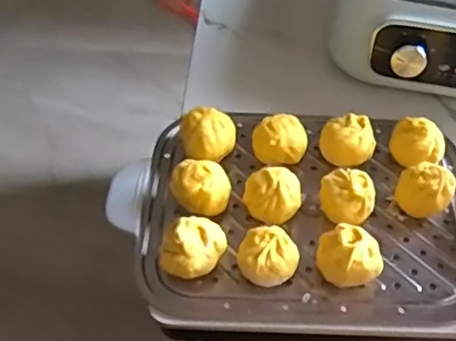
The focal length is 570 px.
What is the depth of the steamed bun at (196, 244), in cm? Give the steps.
Edges: (159, 247), (227, 247)
True span ≈ 5.8 cm
Span in the image = 227 − 159 = 68 px
Depth = focal length × true span / span in the image = 570 × 5.8 / 68 = 48.6 cm
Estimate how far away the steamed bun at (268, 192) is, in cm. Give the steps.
Edges: (242, 197), (302, 197)
True span ≈ 5.6 cm
Span in the image = 302 − 242 = 60 px
Depth = focal length × true span / span in the image = 570 × 5.6 / 60 = 53.2 cm
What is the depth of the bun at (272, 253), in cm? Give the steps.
Edges: (236, 257), (300, 257)
True span ≈ 5.4 cm
Span in the image = 300 − 236 = 64 px
Depth = focal length × true span / span in the image = 570 × 5.4 / 64 = 48.1 cm
